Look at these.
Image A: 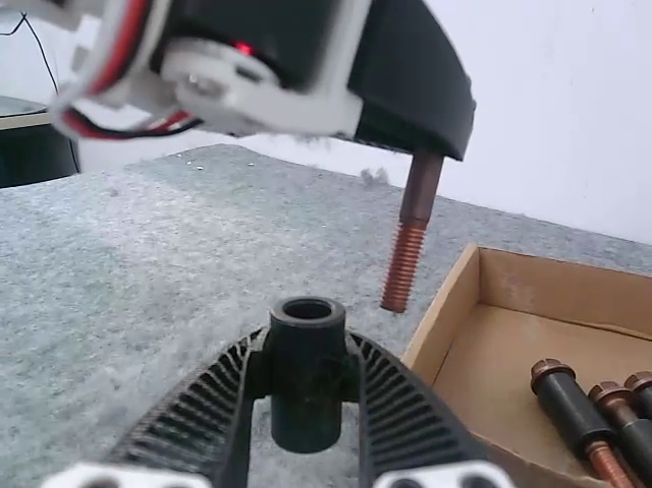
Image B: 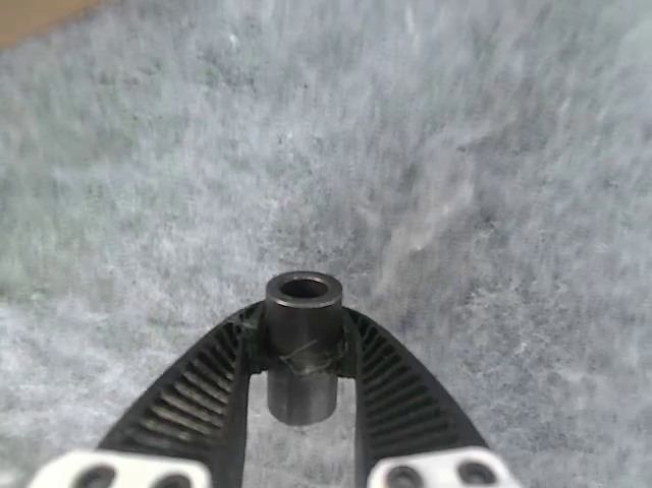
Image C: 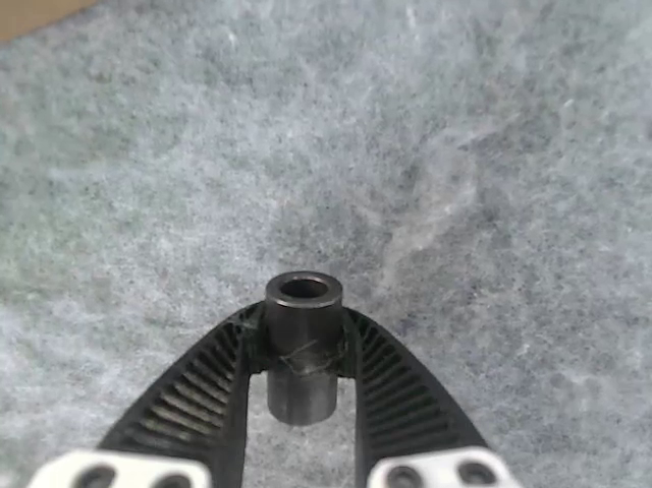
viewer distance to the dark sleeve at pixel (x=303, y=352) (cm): 10.8
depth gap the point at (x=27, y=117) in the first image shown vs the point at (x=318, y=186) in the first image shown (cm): 41.3
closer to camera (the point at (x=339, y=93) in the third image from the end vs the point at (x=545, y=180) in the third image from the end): point at (x=339, y=93) in the third image from the end
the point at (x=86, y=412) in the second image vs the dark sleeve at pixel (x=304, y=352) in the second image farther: point at (x=86, y=412) in the second image
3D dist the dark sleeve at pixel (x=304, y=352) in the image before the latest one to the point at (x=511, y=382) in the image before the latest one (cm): 7.1
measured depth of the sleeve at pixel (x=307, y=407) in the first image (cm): 11.3
